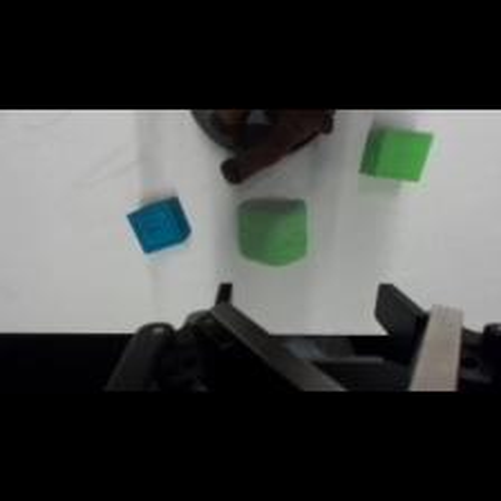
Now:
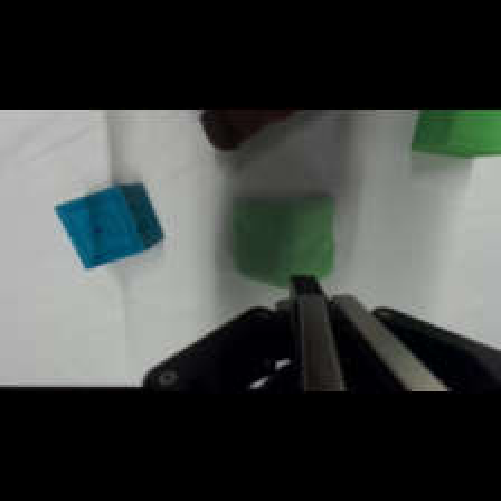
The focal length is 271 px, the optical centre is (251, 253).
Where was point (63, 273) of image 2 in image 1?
[122, 256]
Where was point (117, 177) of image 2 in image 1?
[160, 193]
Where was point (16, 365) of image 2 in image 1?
[89, 318]
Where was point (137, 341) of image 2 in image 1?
[172, 302]
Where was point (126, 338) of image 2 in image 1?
[164, 300]
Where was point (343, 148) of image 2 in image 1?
[313, 172]
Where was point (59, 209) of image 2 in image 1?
[129, 217]
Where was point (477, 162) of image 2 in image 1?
[404, 183]
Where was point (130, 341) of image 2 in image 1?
[167, 302]
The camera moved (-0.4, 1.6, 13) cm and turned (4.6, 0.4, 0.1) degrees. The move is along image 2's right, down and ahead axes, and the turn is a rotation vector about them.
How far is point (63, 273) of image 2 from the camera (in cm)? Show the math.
Match in image 1: (122, 256)
Lens distortion: small
With the camera's turn undone = (122, 256) rotated by (-4.6, -0.4, -0.1) degrees = (119, 278)
Shift in x = 119 - 63 = 56 px
Pixels from centre = 119 - 251 = -132 px
Depth = (focal length * move right - pixels from centre * move ahead) / shift = (271 * (-0.4) - (-132) * 13) / 56 = (-108.4 - (-1716)) / 56 = 1607.6 / 56 = 28.7 cm
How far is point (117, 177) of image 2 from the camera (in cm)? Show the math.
Match in image 1: (160, 193)
Lens distortion: small
With the camera's turn undone = (160, 193) rotated by (-4.6, -0.4, -0.1) degrees = (159, 216)
Shift in x = 159 - 117 = 42 px
Pixels from centre = 159 - 251 = -92 px
Depth = (focal length * move right - pixels from centre * move ahead) / shift = (271 * (-0.4) - (-92) * 13) / 42 = (-108.4 - (-1196)) / 42 = 1087.6 / 42 = 25.9 cm
